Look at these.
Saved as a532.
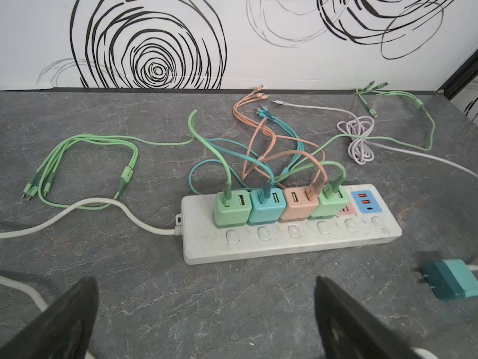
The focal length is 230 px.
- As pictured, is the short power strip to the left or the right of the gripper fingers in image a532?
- right
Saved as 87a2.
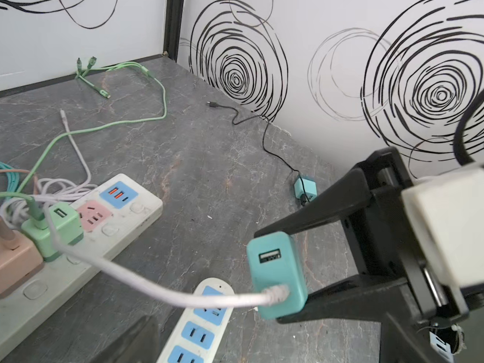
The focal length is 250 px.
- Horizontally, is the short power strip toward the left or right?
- left
